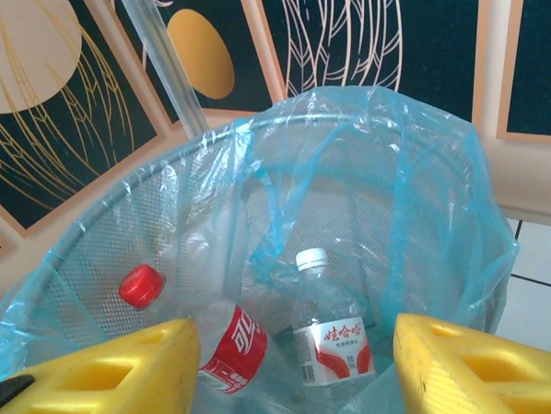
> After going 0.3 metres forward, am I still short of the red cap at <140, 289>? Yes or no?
No
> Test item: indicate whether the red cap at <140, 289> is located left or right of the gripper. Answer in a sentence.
To grasp the red cap at <140, 289>, the jaws have to slide left.
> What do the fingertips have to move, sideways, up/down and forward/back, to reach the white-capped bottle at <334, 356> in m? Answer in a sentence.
Relative to the jaws and in their own frame, the white-capped bottle at <334, 356> is 0.039 metres to the right, 0.184 metres down and 0.150 metres forward.
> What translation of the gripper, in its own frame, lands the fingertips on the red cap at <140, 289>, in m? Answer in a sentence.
The gripper should go 0.108 metres to the left, 0.101 metres down and 0.137 metres forward.
